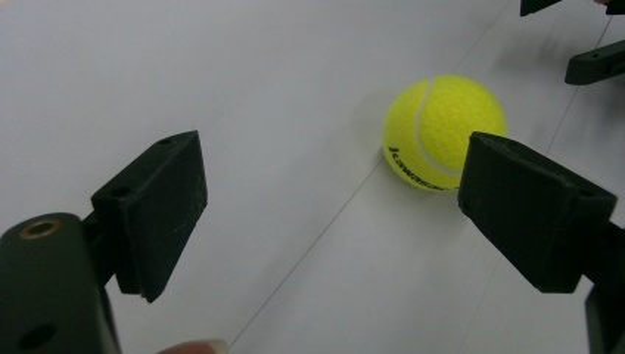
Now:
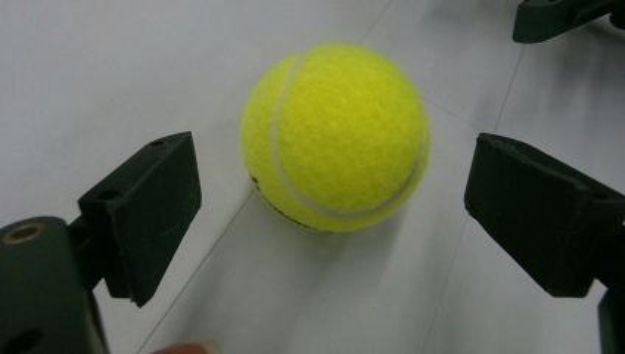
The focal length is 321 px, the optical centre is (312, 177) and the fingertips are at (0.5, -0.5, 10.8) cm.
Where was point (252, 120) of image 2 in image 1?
[401, 113]
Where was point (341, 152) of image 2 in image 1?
[458, 132]
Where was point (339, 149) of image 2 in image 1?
[458, 130]
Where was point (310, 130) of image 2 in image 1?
[441, 119]
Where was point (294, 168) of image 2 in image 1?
[428, 140]
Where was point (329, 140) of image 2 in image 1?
[452, 125]
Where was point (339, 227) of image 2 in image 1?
[446, 182]
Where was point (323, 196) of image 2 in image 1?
[443, 157]
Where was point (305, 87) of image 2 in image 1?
[438, 96]
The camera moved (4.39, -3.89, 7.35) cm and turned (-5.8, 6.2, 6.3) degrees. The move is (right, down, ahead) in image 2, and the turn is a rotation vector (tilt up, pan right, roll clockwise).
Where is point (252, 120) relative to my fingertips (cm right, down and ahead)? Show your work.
Same point in image 1: (401, 113)
Lens distortion: small
Without the rotation = (401, 113) rotated by (5.8, -6.2, -6.3) degrees = (357, 73)
Shift in x = 357 - 252 = 105 px
Pixels from centre = 357 - 312 = 45 px
Depth = (focal length * move right - pixels from centre * move ahead) / shift = (321 * 4.39 - 45 * 7.35) / 105 = (1409.19 - 330.75) / 105 = 1078.44 / 105 = 10.3 cm
Right of the camera = (x - centre x) * depth / focal length = (252 - 312) * 10.3 / 321 = -1.9 cm
Down from the camera = (y - centre y) * depth / focal length = (120 - 177) * 10.3 / 321 = -1.8 cm
From the fingertips = (right, down, depth) - fingertips = (-1.9, -1.8, 10.3) - (0.5, -0.5, 10.8) = (-2.4, -1.3, -0.5) cm
Between the fingers? maybe
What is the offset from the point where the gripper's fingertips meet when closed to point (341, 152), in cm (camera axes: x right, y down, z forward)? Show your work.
Same point in image 1: (458, 132)
Lens distortion: small
Without the rotation = (458, 132) rotated by (5.8, -6.2, -6.3) degrees = (413, 87)
Shift in x = 413 - 341 = 72 px
Pixels from centre = 413 - 312 = 101 px
Depth = (focal length * move right - pixels from centre * move ahead) / shift = (321 * 4.39 - 101 * 7.35) / 72 = (1409.19 - 742.35) / 72 = 666.84 / 72 = 9.3 cm
Right of the camera = (x - centre x) * depth / focal length = (341 - 312) * 9.3 / 321 = 0.8 cm
Down from the camera = (y - centre y) * depth / focal length = (152 - 177) * 9.3 / 321 = -0.7 cm
From the fingertips = (right, down, depth) - fingertips = (0.8, -0.7, 9.3) - (0.5, -0.5, 10.8) = (0.3, -0.2, -1.5) cm
Between the fingers? yes
